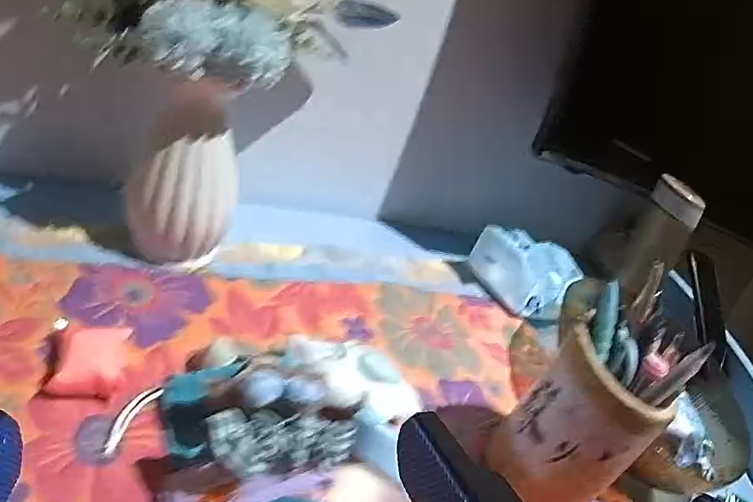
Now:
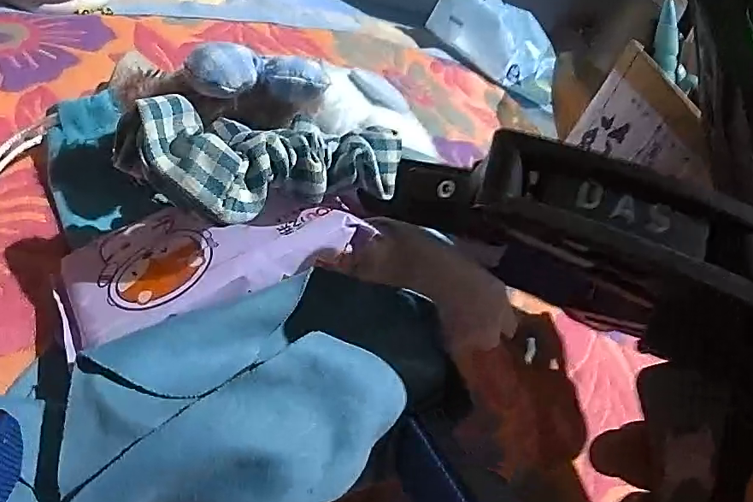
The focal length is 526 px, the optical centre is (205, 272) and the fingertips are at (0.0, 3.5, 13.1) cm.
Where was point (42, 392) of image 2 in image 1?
out of view
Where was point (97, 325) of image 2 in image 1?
out of view
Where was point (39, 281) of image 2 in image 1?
[152, 486]
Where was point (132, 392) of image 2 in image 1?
out of view
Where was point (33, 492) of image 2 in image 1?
out of view
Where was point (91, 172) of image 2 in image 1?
[189, 419]
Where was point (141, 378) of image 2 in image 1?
out of view
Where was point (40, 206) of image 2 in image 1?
[158, 436]
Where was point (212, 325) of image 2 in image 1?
out of view
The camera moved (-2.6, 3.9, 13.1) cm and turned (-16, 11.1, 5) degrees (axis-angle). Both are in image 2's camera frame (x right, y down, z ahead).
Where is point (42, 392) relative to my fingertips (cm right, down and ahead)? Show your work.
In image 1: out of view, so can't triangulate
Estimated depth ≈ 13.1 cm
Right of the camera ≈ -4.3 cm
Down from the camera ≈ 3.1 cm
Offset = (right, down, depth) - fingertips = (-4.3, 3.1, 13.1) - (0.0, 3.5, 13.1) = (-4.3, -0.4, 0.0) cm
Is that point where the fingertips would close? maybe
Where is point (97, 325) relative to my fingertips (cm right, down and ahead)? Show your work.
In image 1: out of view, so can't triangulate
Estimated depth ≈ 12.3 cm
Right of the camera = (x - centre x) · depth / focal length = (97 - 205) · 12.3 / 526 = -2.5 cm
Down from the camera = (y - centre y) · depth / focal length = (325 - 272) · 12.3 / 526 = 1.2 cm
Offset = (right, down, depth) - fingertips = (-2.5, 1.2, 12.3) - (0.0, 3.5, 13.1) = (-2.5, -2.3, -0.8) cm
Is that point where the fingertips would close? no
